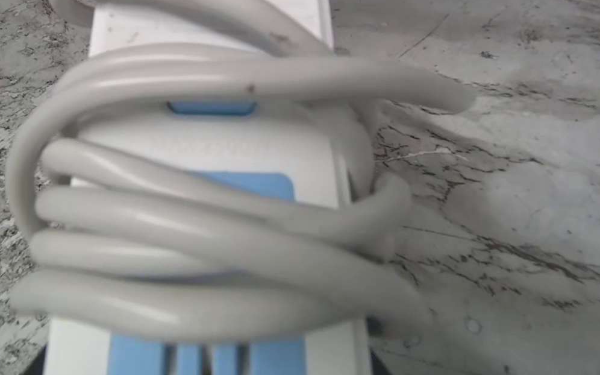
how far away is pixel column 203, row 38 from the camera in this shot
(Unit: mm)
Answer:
76 mm.
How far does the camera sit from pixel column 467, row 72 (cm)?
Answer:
26.4 cm.
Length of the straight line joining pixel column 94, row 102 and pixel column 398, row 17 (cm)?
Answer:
27.9 cm.
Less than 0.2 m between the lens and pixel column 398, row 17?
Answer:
No.
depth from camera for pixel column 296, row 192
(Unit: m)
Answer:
0.075 m.
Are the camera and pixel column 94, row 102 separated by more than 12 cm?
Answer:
No.
